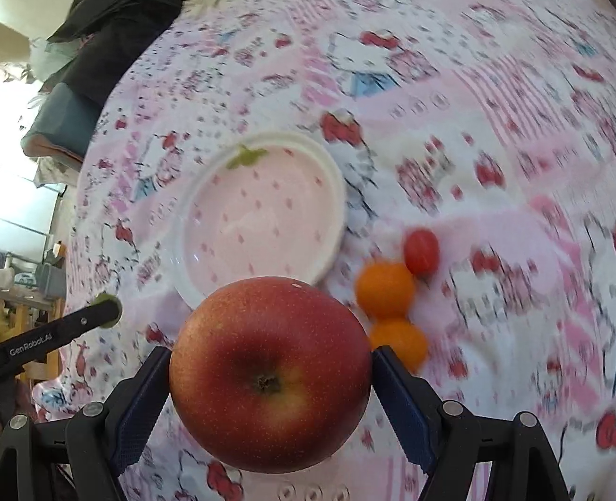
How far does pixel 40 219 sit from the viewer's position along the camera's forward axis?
5.669 ft

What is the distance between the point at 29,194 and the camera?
5.350 ft

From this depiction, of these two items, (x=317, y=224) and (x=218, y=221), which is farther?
(x=218, y=221)

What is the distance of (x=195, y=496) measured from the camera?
18.7cm

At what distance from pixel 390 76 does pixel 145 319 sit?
37.6 cm

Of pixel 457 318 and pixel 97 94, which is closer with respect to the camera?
pixel 457 318

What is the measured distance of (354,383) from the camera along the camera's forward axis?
0.283 ft

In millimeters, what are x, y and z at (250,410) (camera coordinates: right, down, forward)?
(-16, 48, 77)

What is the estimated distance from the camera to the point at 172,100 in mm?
417

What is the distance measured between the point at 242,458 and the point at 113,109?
60.2 cm

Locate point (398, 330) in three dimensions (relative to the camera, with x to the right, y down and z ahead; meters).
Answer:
(0.060, 0.051, 0.179)

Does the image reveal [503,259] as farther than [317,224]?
No

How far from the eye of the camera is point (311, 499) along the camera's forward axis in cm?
16.1

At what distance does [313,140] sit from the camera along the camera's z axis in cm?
26.6

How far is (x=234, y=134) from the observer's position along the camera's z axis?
0.328 meters

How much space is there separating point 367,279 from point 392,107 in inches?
6.70

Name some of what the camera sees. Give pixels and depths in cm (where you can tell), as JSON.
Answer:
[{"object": "red tomato", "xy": [422, 251], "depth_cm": 19.5}, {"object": "big red apple", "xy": [270, 379], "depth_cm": 8.1}, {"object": "dark garment", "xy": [114, 19]}]

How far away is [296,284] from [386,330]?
0.106 metres
